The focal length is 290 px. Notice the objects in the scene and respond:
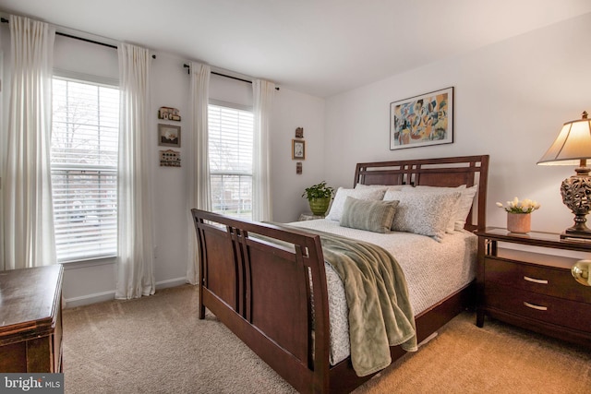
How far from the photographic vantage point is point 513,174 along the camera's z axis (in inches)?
104

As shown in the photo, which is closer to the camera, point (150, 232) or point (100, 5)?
point (100, 5)

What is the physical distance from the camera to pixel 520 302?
2.11 metres

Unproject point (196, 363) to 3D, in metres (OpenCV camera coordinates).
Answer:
(-0.64, 1.07, 1.85)

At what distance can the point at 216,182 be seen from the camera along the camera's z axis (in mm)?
3518

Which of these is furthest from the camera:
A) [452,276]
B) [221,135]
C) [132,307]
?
[221,135]

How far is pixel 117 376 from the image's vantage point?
1726mm

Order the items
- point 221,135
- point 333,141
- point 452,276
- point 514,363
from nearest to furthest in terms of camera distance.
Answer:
point 514,363 < point 452,276 < point 221,135 < point 333,141

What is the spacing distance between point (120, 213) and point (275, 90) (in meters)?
2.49

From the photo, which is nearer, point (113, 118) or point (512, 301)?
point (512, 301)

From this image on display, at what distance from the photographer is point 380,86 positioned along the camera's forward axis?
148 inches

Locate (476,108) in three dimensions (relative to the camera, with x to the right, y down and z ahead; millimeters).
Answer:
(1833, -896, 2889)

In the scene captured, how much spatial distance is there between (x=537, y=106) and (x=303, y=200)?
288 centimetres

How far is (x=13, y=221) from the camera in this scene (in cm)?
235

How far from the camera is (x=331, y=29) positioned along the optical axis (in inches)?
100

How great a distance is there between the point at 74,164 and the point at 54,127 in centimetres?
35

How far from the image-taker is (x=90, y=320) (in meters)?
2.42

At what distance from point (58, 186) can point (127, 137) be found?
738mm

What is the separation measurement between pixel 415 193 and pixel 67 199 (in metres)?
3.22

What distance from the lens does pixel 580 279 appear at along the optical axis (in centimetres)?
57

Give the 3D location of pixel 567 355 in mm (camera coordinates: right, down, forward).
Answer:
(1824, 1065, 1918)

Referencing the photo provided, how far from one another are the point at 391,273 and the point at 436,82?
254cm
